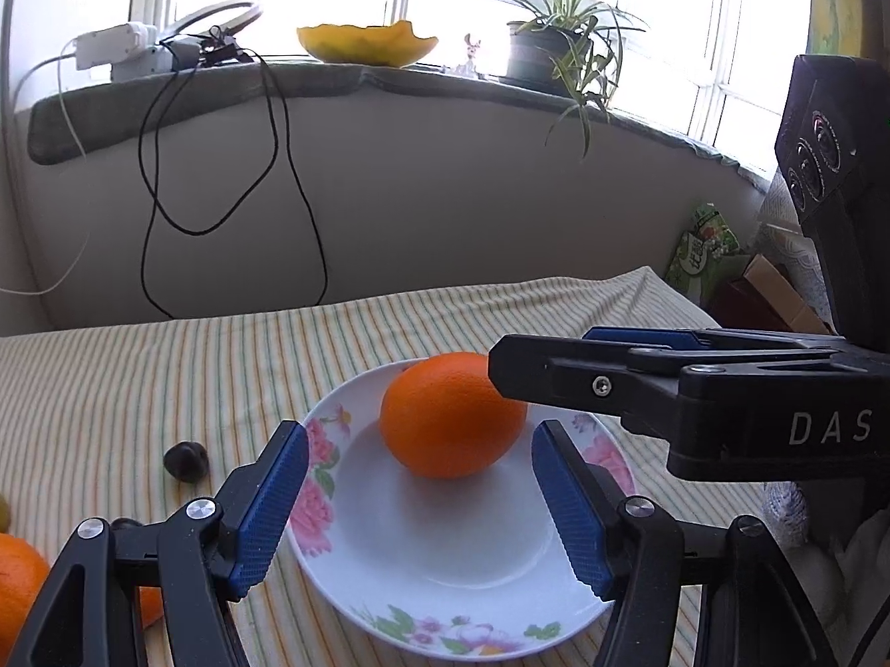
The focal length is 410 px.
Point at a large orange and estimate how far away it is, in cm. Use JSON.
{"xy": [445, 419], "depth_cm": 18.4}
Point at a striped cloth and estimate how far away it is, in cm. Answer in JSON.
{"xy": [128, 396], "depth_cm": 22.2}
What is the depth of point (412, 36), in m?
0.41
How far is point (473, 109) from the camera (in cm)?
47.5
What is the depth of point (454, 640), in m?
0.12
